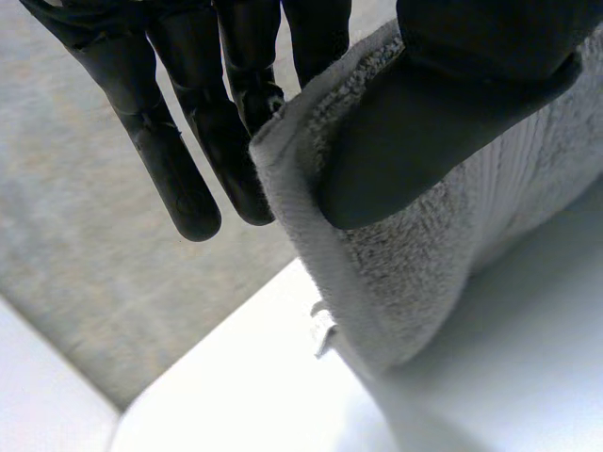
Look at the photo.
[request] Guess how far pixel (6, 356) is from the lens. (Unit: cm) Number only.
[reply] 51.2
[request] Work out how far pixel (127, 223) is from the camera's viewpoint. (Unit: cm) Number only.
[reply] 63.6
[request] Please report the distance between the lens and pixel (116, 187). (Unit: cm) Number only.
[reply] 62.9
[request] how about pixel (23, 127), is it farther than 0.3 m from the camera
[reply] Yes
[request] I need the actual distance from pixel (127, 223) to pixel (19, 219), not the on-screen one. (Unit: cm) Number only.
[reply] 16.1
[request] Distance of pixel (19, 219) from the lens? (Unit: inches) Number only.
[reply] 23.2
